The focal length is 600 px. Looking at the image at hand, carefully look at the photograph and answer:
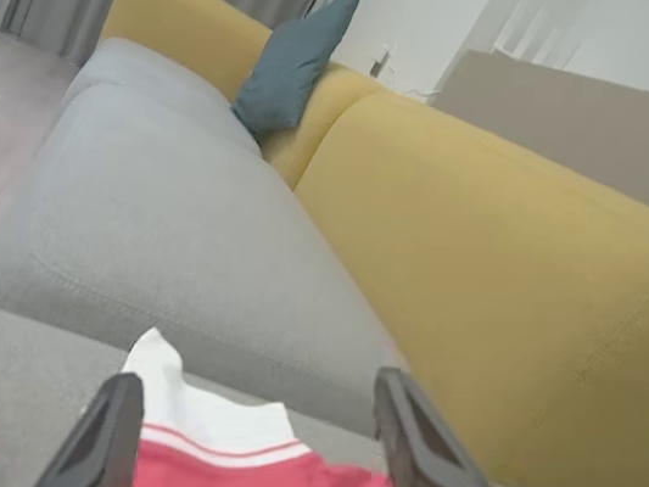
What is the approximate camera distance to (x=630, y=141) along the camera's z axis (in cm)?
121.9

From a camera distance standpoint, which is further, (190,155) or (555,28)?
(555,28)

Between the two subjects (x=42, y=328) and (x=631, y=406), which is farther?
(x=631, y=406)

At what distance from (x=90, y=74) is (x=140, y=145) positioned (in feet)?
2.509

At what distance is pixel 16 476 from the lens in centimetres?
24.8

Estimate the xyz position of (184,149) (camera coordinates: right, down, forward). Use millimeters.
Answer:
(-267, -178, 1152)

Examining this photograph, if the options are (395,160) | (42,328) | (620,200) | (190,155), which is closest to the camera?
(42,328)

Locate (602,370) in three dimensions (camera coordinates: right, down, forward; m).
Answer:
(0.310, 0.144, 0.687)

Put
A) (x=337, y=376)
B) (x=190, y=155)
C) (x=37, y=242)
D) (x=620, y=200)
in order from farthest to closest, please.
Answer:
(x=190, y=155) → (x=620, y=200) → (x=337, y=376) → (x=37, y=242)

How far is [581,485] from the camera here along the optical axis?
2.434ft

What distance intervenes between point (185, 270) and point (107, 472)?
1.885 ft

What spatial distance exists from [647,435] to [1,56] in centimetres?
286.9

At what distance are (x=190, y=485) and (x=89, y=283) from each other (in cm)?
31.1

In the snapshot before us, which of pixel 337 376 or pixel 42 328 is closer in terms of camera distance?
pixel 42 328

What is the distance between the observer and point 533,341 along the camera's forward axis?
2.427ft

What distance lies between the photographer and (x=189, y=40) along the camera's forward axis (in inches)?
105.46

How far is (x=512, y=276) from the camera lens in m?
0.827

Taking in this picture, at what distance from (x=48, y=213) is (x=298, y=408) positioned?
346 millimetres

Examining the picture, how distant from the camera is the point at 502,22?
1.922 m

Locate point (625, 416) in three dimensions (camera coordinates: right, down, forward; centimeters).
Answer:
(35.0, 20.3, 70.8)

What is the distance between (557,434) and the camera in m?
0.706

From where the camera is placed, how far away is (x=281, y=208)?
1.179 m

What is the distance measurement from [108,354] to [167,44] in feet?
8.221
